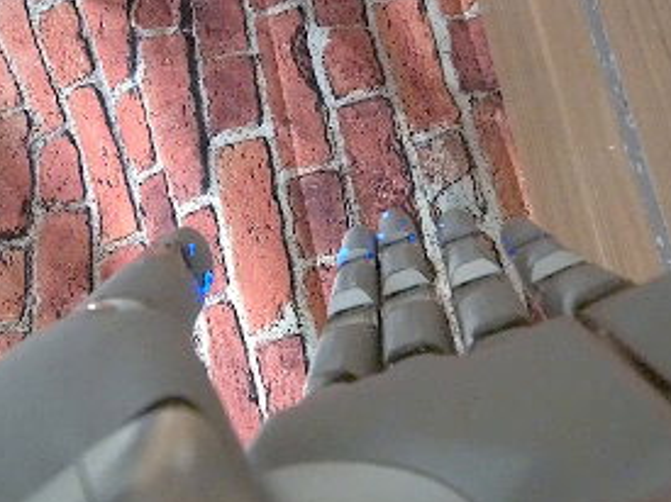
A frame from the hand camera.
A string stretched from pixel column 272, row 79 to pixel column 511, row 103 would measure 25.7 centimeters.
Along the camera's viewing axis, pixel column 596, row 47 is 32.0 centimeters out.
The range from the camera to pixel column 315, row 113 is 58.4 centimeters.
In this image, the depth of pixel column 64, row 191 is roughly 68.3 centimeters.
